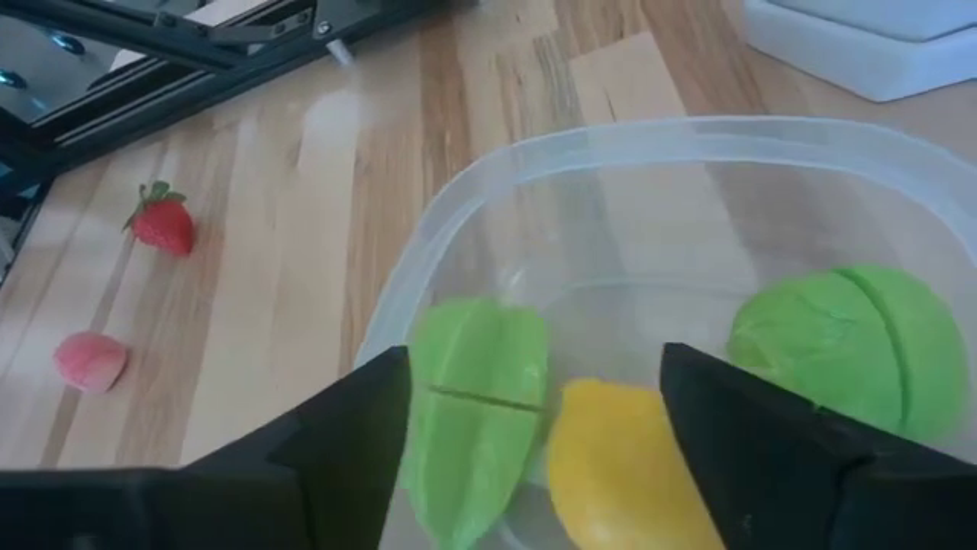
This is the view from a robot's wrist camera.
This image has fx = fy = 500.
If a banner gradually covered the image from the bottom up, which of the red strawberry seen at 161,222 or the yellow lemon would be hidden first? the yellow lemon
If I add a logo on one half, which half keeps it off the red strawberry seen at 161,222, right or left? right
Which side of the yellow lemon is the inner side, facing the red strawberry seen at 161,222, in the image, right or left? left
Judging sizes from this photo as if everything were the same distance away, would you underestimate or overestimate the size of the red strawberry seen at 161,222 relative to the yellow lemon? underestimate
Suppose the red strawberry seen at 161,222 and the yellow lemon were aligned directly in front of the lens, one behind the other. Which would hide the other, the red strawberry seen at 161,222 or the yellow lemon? the yellow lemon
